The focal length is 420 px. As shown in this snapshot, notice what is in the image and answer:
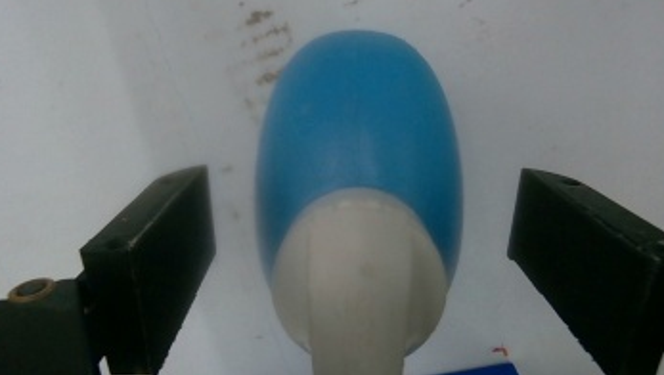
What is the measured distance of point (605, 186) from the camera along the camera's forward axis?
25.8cm

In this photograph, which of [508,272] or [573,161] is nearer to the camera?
[573,161]

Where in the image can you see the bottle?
[356, 169]

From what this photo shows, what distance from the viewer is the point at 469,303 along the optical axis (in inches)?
11.23

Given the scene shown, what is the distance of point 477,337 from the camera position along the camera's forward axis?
0.958 feet

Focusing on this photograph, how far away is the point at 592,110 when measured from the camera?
0.246m

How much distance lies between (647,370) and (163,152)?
0.847ft

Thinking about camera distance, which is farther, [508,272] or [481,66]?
[508,272]

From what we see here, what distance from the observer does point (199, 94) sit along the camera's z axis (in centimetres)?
25.4

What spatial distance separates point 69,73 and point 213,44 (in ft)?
0.312

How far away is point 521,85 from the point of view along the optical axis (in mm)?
244

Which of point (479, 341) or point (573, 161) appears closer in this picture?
point (573, 161)

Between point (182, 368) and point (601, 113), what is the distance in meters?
0.333

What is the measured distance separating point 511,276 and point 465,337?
0.178 feet

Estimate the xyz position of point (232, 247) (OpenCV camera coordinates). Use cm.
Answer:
(-6.8, 4.1, 28.2)

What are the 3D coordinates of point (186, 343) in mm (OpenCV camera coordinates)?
(-108, 115, 306)

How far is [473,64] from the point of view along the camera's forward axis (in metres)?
0.242

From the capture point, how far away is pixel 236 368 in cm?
31.0
